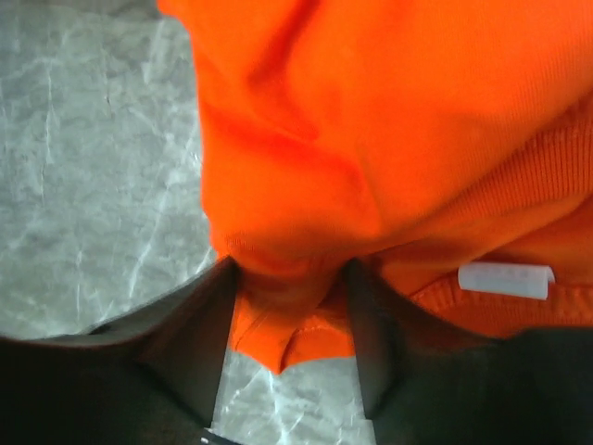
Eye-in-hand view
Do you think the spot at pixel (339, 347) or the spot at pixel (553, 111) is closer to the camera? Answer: the spot at pixel (553, 111)
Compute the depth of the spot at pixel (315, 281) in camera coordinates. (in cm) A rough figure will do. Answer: ~13 centimeters
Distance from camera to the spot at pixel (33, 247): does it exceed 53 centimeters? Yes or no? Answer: no
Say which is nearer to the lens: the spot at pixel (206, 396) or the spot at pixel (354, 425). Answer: the spot at pixel (206, 396)
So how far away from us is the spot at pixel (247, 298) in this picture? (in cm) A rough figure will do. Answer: ~15 centimeters
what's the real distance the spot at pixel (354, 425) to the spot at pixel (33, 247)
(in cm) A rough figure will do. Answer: ~21 centimeters
